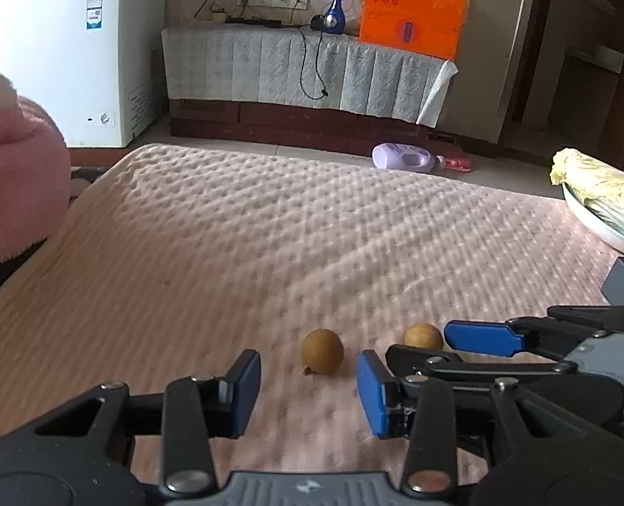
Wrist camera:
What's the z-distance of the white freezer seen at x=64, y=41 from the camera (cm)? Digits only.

125

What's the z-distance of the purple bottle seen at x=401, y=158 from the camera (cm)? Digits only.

162

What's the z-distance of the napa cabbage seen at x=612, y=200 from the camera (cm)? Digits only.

43

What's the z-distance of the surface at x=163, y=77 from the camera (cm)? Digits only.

183

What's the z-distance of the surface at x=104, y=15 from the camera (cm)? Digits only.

121

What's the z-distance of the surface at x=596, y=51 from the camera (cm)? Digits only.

237

